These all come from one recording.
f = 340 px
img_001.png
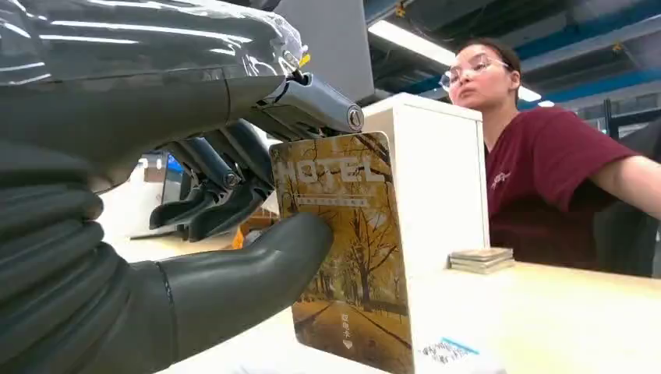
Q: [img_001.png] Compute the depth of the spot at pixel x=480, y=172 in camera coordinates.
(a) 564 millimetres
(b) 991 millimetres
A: a
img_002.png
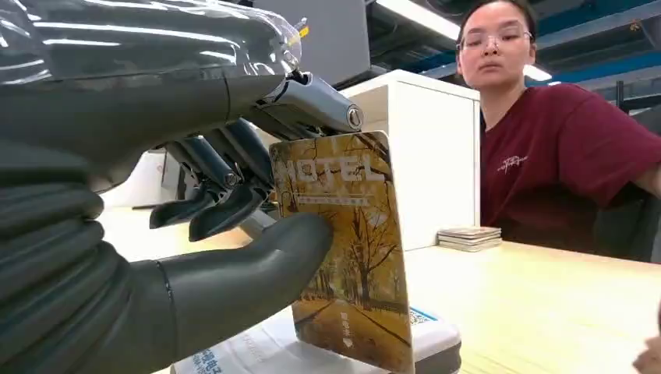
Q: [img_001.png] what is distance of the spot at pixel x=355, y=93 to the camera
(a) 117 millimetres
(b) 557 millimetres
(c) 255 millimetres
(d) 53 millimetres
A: b
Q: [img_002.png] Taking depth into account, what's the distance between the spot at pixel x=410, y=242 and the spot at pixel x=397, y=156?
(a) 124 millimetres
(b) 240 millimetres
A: a
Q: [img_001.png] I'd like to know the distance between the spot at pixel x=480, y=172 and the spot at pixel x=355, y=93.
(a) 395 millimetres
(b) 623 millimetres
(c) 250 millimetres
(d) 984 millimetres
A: c
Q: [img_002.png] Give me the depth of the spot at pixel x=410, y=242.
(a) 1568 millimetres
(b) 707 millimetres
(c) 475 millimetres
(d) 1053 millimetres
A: c
